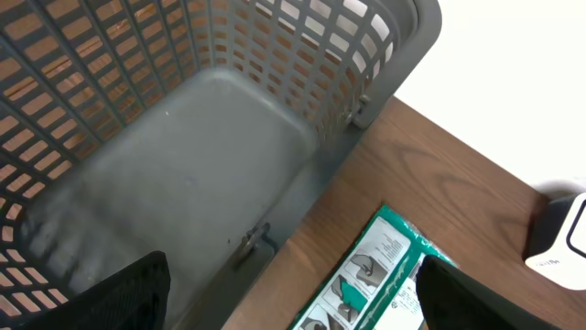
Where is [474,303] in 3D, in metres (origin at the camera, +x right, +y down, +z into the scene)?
(0.040, 0.031, 0.066)

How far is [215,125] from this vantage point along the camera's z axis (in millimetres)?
469

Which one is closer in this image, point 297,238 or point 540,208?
point 297,238

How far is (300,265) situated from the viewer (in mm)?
410

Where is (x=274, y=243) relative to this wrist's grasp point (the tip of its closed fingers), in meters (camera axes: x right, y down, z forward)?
(-0.011, 0.010, 0.073)

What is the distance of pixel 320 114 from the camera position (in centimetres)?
44.3

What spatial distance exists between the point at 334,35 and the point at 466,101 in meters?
0.285

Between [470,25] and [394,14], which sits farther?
[470,25]

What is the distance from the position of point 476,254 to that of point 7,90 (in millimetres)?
608

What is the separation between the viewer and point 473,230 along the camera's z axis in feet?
1.558

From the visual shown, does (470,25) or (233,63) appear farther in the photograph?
(233,63)

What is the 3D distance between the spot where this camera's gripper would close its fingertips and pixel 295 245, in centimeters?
33.5

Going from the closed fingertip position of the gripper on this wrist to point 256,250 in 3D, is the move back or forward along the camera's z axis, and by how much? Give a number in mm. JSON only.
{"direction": "forward", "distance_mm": 72}

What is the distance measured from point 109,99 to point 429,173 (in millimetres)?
490

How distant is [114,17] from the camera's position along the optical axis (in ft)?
0.999

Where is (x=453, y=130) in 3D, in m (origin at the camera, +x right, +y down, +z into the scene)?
(0.291, -0.064, 0.544)

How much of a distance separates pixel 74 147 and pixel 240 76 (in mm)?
258

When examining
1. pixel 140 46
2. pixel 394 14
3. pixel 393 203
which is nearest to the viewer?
pixel 394 14

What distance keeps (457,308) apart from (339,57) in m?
0.311

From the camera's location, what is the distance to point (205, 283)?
1.243 ft

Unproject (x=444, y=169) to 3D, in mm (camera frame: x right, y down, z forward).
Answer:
(259, 6, 514)

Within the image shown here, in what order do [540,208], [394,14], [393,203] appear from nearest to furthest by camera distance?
[394,14] → [393,203] → [540,208]

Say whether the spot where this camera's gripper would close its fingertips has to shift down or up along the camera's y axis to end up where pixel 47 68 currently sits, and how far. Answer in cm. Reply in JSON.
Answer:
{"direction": "up", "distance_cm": 12.6}

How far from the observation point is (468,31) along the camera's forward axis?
410 mm

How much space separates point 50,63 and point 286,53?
0.831ft

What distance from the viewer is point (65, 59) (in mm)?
287

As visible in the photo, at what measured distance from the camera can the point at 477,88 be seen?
1.515 ft
